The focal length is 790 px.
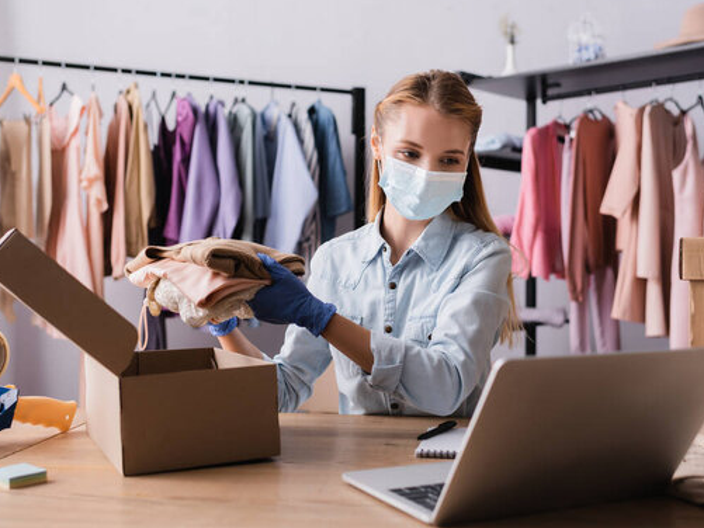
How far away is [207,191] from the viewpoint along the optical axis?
115 inches

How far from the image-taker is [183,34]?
12.0ft

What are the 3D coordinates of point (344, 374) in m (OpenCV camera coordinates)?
(-0.01, 0.21, 1.47)

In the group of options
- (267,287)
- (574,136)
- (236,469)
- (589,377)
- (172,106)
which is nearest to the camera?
(589,377)

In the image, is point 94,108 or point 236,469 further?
point 94,108

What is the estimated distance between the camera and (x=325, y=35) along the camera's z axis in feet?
11.9

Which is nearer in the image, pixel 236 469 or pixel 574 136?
pixel 236 469

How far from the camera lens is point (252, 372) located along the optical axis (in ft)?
3.14

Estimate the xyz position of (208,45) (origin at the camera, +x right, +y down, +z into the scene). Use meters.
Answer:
(-0.67, -1.02, 3.67)

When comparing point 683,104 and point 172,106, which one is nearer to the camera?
point 683,104

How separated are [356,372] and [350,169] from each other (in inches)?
86.7

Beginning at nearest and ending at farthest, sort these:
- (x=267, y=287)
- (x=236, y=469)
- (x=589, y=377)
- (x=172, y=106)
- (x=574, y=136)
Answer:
(x=589, y=377) → (x=236, y=469) → (x=267, y=287) → (x=574, y=136) → (x=172, y=106)

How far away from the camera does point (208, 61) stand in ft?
12.1

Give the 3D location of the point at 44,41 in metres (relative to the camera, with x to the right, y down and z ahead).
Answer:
(-1.38, -1.00, 3.57)

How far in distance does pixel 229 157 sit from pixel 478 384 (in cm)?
177

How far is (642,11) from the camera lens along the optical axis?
310 centimetres

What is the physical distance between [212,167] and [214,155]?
0.31 feet

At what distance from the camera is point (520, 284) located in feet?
11.1

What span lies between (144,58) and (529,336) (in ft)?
7.08

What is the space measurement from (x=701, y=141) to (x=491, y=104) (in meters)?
0.90

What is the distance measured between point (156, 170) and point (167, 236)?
267 millimetres

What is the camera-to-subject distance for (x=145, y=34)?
3652mm

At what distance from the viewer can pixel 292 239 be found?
305 centimetres
